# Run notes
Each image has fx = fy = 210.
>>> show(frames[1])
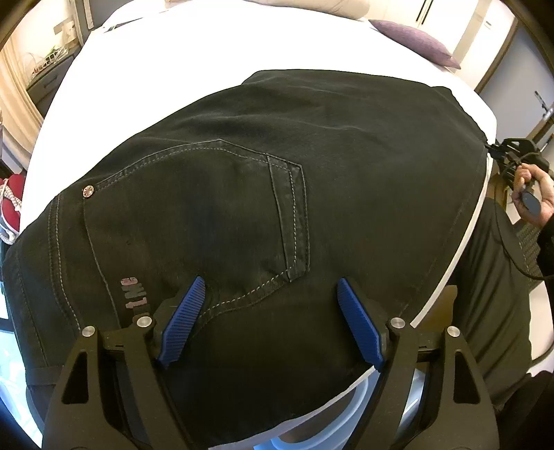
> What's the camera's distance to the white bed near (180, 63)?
10 inches.
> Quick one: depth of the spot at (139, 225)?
5 inches.
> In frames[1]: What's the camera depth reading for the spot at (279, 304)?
5 inches.
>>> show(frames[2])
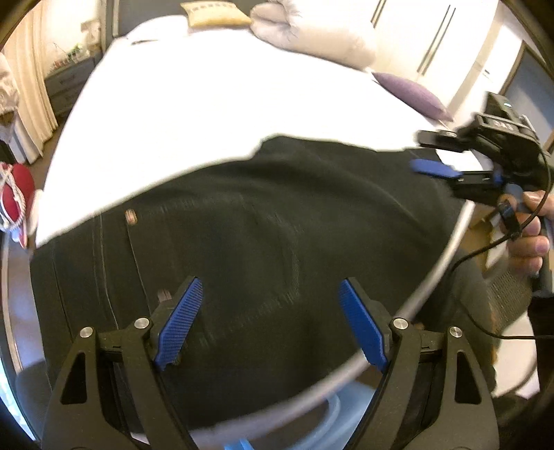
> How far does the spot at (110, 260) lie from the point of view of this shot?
6 inches.
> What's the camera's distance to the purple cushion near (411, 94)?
28 inches.
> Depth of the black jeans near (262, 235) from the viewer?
8 inches.
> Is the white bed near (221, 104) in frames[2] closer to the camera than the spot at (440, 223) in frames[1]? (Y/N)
N.
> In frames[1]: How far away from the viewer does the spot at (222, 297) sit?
5 inches.
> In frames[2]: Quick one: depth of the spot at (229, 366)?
6 inches.
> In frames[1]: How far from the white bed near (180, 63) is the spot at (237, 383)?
17 inches.
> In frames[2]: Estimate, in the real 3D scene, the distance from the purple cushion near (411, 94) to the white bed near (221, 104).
37 inches.
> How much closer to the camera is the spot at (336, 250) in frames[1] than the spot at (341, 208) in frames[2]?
5 inches.
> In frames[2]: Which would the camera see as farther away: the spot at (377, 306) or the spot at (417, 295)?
The spot at (417, 295).
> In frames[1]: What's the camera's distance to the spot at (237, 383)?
4 inches.
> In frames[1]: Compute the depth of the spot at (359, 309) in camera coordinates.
3 inches.
